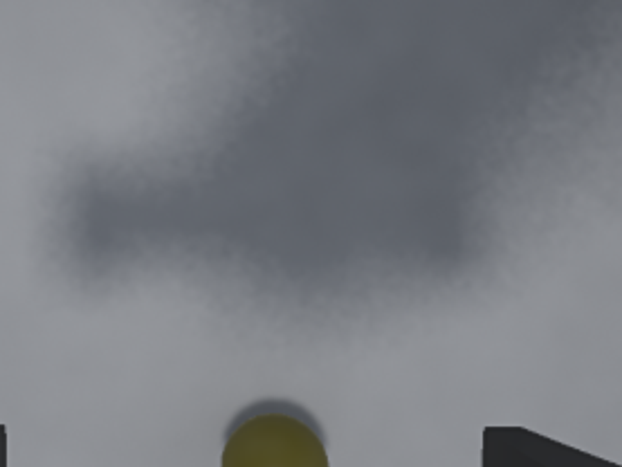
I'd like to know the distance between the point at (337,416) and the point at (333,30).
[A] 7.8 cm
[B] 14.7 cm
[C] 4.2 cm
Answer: B
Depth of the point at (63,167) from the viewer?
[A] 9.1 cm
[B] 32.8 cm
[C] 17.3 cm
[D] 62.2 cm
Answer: B
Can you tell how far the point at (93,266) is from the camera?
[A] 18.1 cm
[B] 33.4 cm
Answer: B
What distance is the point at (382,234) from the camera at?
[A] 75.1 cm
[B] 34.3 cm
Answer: B
